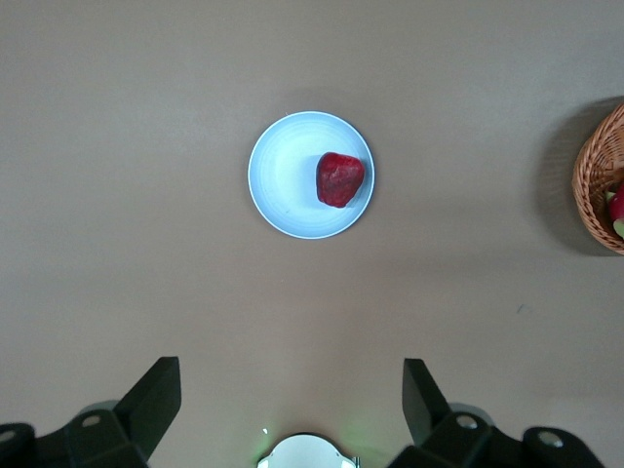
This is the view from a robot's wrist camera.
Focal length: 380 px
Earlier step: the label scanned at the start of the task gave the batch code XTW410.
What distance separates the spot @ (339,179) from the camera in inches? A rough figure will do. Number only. 22
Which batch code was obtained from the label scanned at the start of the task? The batch code obtained was XTW410.
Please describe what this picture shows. The picture shows a top-down view of a pale surface with a round plate holding a red object, part of a woven basket at the right edge, and dark mechanical parts along the bottom.
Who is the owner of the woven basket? The owner of the basket cannot be determined from the photo.
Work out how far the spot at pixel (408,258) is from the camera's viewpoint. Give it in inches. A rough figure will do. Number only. 25
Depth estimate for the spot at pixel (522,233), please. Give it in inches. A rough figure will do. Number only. 24
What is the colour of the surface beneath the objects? Greyish beige
